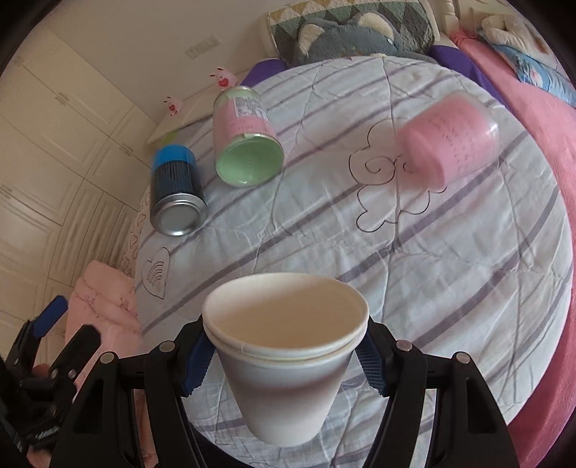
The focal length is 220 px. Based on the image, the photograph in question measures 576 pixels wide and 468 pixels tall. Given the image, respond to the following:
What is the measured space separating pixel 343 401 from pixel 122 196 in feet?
6.543

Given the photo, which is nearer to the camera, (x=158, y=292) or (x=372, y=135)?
(x=372, y=135)

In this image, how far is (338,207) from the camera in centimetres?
17.7

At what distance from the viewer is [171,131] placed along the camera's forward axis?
114.2cm

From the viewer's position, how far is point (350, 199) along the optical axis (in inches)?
6.86

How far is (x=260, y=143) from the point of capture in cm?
18.3

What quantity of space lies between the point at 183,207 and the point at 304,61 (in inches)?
32.31

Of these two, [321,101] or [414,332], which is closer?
[414,332]

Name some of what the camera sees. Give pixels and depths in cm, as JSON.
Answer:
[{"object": "striped quilt", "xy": [449, 288], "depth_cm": 11.7}, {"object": "white paper cup", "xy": [288, 363], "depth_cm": 6.4}]

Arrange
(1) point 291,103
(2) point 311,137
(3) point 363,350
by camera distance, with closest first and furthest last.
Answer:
(3) point 363,350
(2) point 311,137
(1) point 291,103

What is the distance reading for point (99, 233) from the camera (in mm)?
1305

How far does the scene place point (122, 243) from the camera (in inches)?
58.81

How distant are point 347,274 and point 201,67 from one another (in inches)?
61.56

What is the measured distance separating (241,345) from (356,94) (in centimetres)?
29.2

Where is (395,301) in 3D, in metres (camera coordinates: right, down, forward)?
(0.074, 0.036, 0.132)

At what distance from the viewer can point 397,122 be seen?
18.1cm

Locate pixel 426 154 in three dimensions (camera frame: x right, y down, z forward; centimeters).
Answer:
(9.5, -6.2, 11.7)

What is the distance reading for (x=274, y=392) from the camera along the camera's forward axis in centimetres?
6.9
